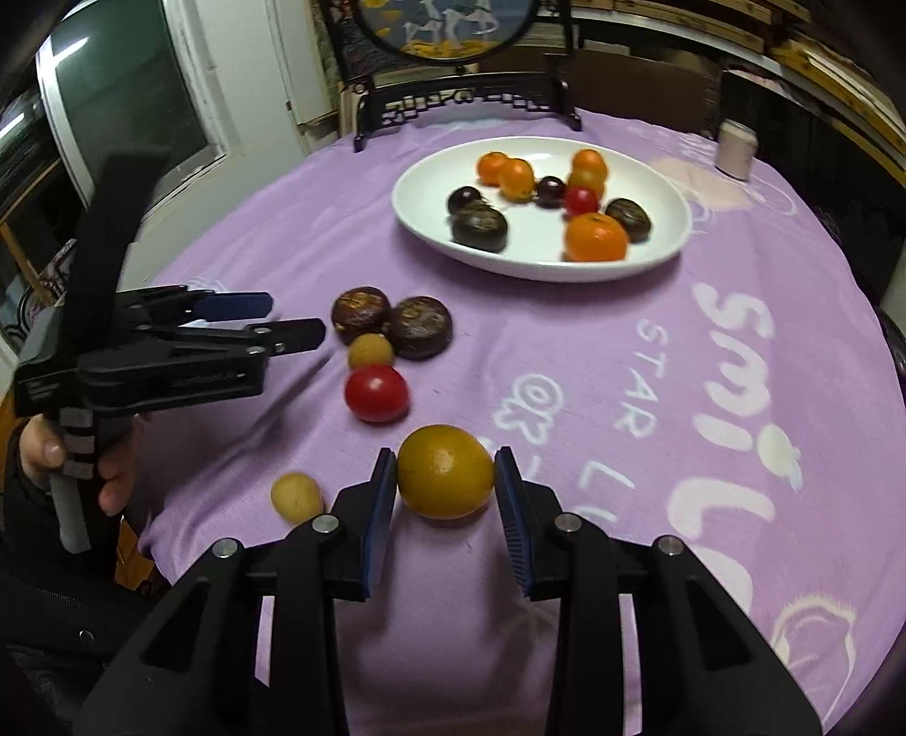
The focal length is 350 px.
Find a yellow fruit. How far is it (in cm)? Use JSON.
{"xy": [445, 471], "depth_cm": 11.4}
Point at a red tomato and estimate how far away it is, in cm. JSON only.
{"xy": [375, 394], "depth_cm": 16.2}
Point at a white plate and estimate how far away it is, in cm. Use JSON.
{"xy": [533, 251], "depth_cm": 23.6}
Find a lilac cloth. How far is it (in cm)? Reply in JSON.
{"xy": [715, 399], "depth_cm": 15.3}
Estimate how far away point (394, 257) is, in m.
0.263
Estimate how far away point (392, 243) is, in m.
0.276
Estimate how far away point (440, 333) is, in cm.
18.7
